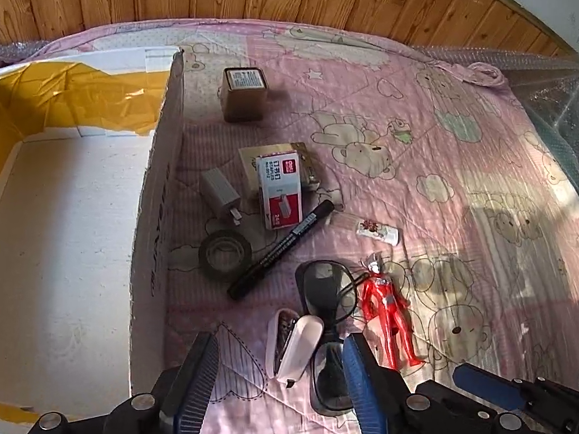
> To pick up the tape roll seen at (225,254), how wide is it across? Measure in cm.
5.1cm
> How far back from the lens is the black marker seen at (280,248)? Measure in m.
0.297m
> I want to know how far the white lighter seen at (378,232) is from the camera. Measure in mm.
330mm
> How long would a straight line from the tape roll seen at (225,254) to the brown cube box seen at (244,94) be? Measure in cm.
18.4cm
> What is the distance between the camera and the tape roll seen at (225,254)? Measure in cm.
29.6cm
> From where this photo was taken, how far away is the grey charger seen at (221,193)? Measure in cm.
29.1cm
